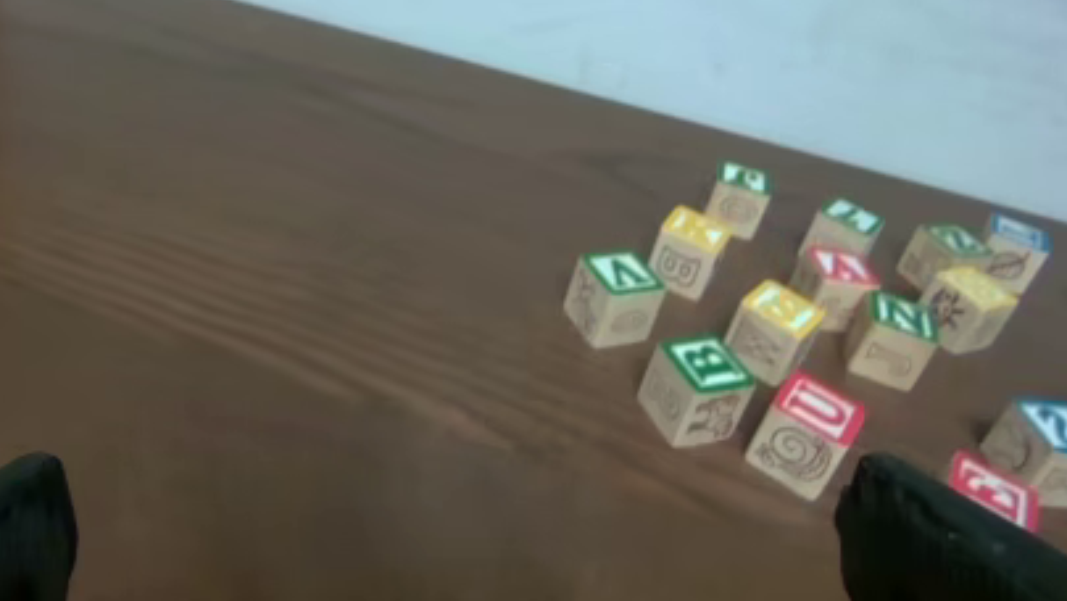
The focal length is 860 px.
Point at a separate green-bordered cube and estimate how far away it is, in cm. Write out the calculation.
Pixel: (615, 293)
Opposite edges: (567, 299), (662, 299)
Size in pixels = 662 − 567 = 95 px
Real size ≈ 4.2 cm
Depth = focal length × real size ÷ size in pixels = 860 × 4.2 ÷ 95 = 38.0 cm
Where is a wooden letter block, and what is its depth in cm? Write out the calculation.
Pixel: (815, 420)
Opposite edges: (780, 481), (830, 391)
Size in pixels = √((830 − 780)² + (481 − 391)²) = 103 px
Real size ≈ 4.0 cm
Depth = focal length × real size ÷ size in pixels = 860 × 4.0 ÷ 103 = 33.4 cm
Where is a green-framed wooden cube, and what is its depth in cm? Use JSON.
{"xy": [738, 204], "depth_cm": 47.4}
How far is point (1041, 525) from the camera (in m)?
0.336
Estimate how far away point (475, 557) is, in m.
0.281
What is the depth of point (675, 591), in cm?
28.2
